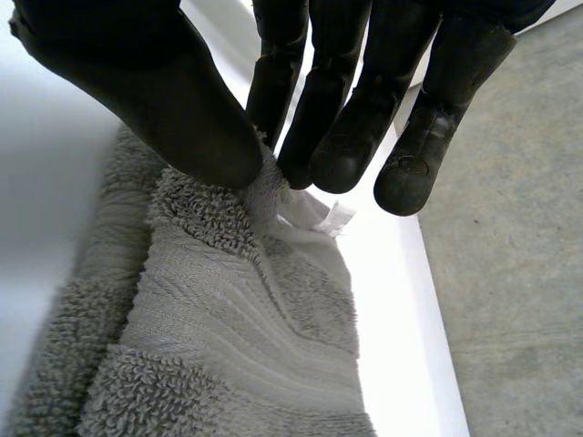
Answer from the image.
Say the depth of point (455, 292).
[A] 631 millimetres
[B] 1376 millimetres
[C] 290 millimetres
A

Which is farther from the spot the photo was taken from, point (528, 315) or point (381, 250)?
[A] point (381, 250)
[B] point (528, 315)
B

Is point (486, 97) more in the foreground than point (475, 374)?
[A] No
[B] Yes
A

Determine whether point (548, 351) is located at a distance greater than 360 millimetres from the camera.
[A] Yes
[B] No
A

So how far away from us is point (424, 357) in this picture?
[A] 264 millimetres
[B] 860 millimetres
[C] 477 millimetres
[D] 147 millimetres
C

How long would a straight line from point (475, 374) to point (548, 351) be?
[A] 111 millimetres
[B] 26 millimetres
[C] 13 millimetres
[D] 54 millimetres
A

